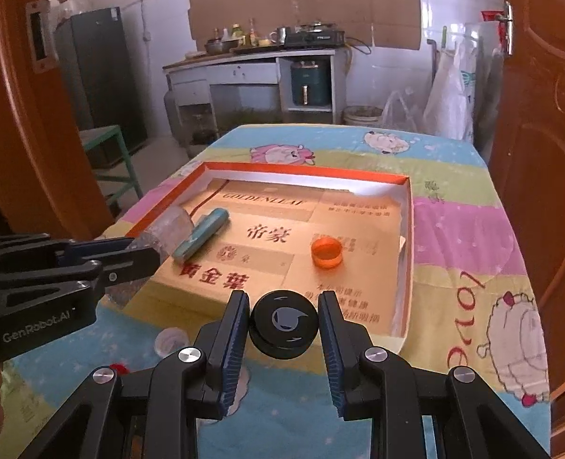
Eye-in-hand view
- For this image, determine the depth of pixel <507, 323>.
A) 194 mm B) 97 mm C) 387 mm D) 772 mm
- A) 194 mm
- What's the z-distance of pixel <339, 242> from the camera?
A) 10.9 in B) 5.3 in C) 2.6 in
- A) 10.9 in
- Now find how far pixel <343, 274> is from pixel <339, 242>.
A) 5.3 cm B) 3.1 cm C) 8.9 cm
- B) 3.1 cm
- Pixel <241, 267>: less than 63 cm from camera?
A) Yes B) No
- A) Yes
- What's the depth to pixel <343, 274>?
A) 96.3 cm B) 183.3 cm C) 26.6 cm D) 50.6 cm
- C) 26.6 cm
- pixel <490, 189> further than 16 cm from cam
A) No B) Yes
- B) Yes
